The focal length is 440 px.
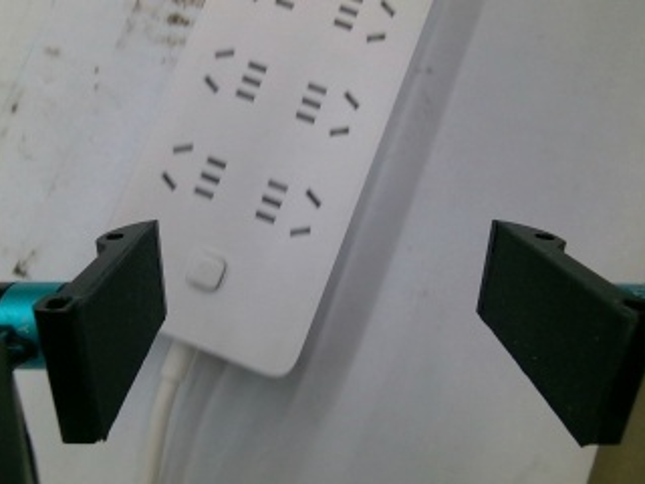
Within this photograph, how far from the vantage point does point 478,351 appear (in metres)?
0.194

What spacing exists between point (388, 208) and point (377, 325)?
2.03 inches

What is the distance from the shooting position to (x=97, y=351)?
0.071 meters

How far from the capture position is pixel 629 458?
0.637ft

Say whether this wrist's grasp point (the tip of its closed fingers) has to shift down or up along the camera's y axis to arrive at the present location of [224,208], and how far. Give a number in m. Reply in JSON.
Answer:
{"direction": "up", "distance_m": 0.020}

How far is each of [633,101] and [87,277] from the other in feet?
0.791

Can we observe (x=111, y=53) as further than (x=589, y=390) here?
Yes

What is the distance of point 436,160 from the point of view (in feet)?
0.665

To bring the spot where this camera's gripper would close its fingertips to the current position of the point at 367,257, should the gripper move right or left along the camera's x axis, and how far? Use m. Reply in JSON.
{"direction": "right", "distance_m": 0.020}

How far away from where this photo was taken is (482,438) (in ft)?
0.623

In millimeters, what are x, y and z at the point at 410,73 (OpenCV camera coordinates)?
(40, -78, 206)

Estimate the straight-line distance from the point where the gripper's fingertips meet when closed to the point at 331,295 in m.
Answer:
0.080

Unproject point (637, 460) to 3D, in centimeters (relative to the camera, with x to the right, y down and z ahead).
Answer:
(13.1, 9.1, 19.4)

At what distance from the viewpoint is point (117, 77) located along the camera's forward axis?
0.195 metres

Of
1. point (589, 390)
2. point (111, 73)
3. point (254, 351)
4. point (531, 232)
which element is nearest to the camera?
point (589, 390)

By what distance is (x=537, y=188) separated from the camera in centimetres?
20.5

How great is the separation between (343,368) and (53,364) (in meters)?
0.137

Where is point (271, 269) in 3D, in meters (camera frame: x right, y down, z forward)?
(-0.019, 0.010, 0.162)

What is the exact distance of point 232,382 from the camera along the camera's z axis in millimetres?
184

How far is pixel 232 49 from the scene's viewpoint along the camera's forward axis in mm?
171

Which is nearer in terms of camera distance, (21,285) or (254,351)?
(21,285)

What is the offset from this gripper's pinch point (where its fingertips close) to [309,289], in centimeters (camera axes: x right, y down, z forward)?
(-0.5, 1.0, 4.9)

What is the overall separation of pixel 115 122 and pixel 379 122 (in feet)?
0.391

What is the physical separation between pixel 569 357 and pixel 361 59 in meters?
0.134

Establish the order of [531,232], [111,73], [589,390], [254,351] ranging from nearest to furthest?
[589,390], [531,232], [254,351], [111,73]

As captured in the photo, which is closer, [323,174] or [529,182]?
[323,174]

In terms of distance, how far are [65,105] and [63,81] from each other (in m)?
0.012
